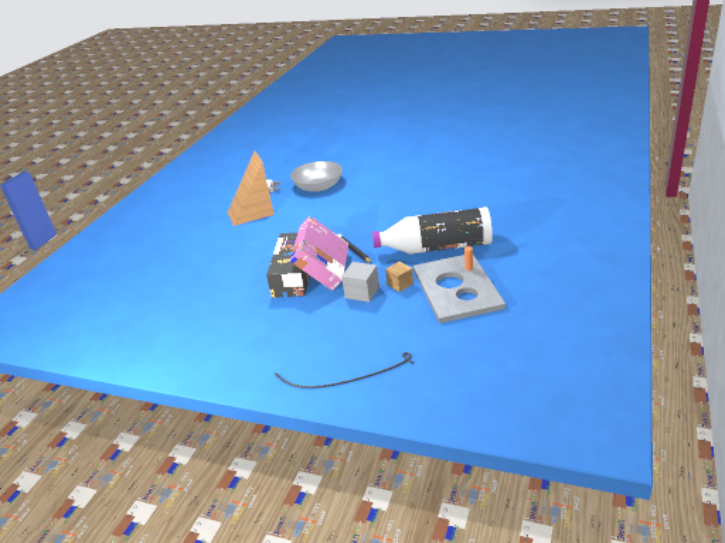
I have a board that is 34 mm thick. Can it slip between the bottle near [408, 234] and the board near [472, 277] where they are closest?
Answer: No.
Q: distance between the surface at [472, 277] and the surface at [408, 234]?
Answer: About 141 mm.
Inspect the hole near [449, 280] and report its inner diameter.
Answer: About 47 mm.
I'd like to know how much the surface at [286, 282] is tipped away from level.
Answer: About 89 degrees.
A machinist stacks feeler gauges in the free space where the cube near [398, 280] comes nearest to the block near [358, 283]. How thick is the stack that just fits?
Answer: About 14 mm.
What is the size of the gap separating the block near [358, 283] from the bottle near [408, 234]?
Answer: About 77 mm.
